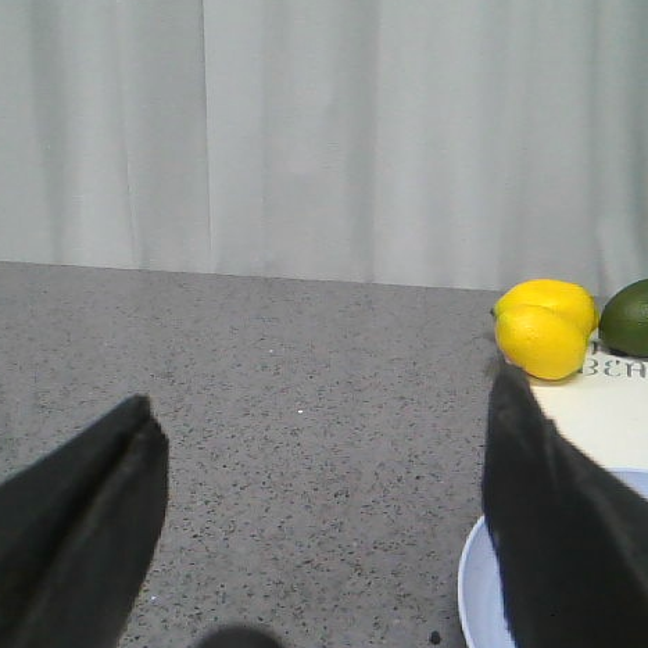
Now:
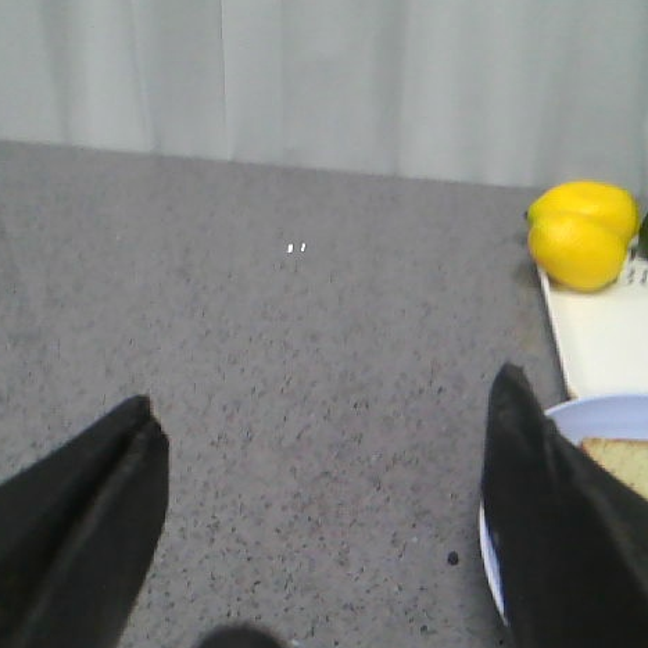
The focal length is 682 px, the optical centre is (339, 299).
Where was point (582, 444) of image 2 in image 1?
hidden
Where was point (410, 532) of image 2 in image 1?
[391, 614]
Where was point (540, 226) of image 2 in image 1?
[505, 318]
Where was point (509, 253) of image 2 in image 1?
[480, 349]
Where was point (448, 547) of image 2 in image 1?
[430, 627]
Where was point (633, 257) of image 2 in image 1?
[595, 350]
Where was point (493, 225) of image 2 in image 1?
[463, 324]
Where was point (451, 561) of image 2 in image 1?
[433, 640]
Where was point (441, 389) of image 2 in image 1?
[419, 477]
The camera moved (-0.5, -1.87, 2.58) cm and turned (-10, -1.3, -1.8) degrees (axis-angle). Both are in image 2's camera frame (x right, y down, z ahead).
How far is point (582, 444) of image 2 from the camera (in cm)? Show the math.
Same point in image 1: hidden, so can't triangulate
Depth ≈ 36.7 cm
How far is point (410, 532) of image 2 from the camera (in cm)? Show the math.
Same point in image 1: (391, 614)
Lens distortion: small
Corrected for the turn = (391, 614) rotated by (10, 1.3, 1.8) degrees = (395, 481)
Disparity in y = 481 - 532 = -51 px
Pixels from centre = 481 - 299 = 182 px
Depth = (focal length * move down - pixels from centre * move ahead) / disparity = (682 * (-1.87) - 182 * 2.58) / (-51) = (-1275.34 - 469.56) / (-51) = -1744.9 / (-51) = 34.2 cm
